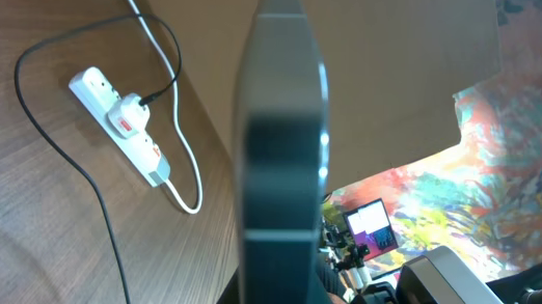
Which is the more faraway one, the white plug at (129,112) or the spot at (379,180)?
spot at (379,180)

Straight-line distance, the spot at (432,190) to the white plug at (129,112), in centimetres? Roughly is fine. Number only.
271

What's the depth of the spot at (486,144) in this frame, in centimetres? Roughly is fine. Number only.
262

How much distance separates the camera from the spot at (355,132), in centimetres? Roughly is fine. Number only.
94

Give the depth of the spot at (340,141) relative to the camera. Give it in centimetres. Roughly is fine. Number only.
95

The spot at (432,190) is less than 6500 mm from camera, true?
Yes

